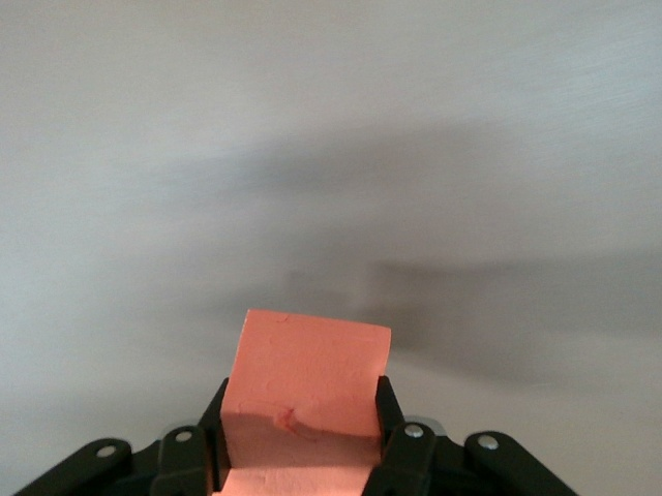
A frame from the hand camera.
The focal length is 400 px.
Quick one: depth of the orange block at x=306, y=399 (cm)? Roughly 14.4 centimetres
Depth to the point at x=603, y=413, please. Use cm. Roughly 21.7 centimetres
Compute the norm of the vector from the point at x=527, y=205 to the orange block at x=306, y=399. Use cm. Roughly 14.3 centimetres
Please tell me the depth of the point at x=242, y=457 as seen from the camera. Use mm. Roughly 138 millimetres
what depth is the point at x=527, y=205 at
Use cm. Roughly 20.0 centimetres
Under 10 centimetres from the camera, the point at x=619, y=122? No
